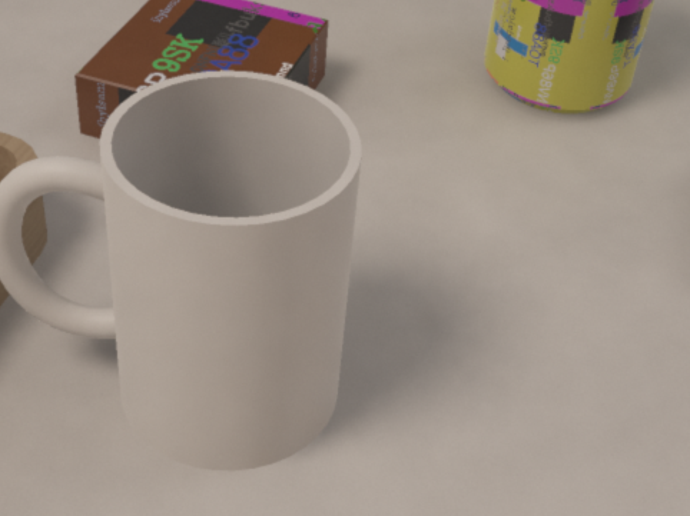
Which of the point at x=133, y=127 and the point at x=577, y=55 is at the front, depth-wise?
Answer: The point at x=133, y=127.
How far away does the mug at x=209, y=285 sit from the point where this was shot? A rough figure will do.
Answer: 12 in.
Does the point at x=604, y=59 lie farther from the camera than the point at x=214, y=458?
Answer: Yes.
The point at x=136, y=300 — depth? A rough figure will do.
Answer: 13 in.
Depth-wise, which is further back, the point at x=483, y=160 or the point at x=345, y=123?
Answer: The point at x=483, y=160.
